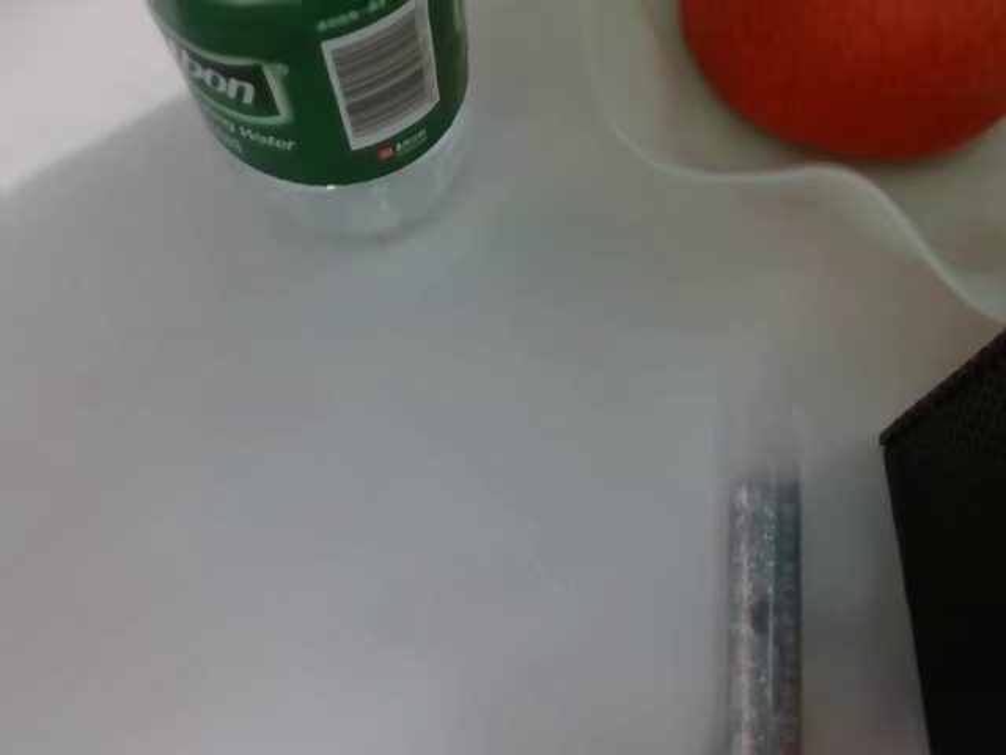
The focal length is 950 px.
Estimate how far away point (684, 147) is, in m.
0.232
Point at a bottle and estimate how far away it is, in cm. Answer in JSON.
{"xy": [316, 81], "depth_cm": 16.6}
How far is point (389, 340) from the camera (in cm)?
21.6
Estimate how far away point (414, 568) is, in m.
0.198
